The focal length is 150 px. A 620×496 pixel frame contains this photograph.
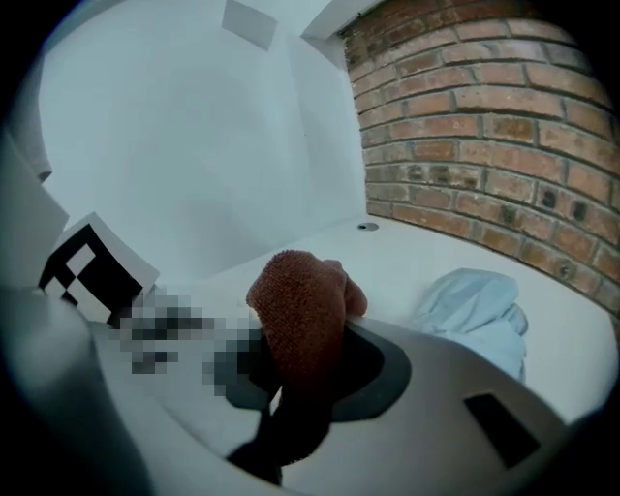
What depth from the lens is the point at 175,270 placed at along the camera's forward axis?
32.3 cm

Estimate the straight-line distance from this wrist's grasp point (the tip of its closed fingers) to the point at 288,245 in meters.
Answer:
0.334

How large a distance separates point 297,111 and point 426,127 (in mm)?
346

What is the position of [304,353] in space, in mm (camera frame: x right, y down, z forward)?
(-3, 57, 67)

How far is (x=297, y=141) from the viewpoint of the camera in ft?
1.216

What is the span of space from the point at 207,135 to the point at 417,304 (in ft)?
1.848

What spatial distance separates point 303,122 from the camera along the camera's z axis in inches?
14.02

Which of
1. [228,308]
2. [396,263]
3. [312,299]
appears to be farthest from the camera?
[396,263]

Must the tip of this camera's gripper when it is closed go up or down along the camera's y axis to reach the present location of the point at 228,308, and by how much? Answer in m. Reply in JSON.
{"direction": "down", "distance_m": 0.053}

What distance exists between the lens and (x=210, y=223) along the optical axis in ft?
1.121

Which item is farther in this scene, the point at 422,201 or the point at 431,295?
the point at 422,201

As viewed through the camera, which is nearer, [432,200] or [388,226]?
[432,200]

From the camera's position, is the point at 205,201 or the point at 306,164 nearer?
the point at 205,201

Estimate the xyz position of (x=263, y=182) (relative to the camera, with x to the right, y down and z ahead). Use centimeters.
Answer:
(-13.0, -16.4, 37.0)

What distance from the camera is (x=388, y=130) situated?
13.23 inches

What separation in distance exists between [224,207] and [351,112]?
0.506 m

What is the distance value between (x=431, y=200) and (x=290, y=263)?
1.404 feet

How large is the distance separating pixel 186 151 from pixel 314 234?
1.406 feet

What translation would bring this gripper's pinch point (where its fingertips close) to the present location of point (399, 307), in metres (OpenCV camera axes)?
(0.134, 0.039, 0.077)

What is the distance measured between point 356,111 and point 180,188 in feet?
1.907

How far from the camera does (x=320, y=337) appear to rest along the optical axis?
0.229 ft

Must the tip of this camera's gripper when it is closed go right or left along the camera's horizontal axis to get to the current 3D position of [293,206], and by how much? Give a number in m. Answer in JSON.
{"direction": "left", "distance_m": 0.046}

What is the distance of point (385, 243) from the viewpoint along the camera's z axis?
0.340 m

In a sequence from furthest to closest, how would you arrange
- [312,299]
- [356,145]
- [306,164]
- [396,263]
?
[356,145] → [306,164] → [396,263] → [312,299]

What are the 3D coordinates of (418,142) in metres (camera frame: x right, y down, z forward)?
(0.276, -0.258, 0.284)

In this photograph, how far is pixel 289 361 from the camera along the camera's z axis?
6.5 cm

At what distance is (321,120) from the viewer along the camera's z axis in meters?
0.372
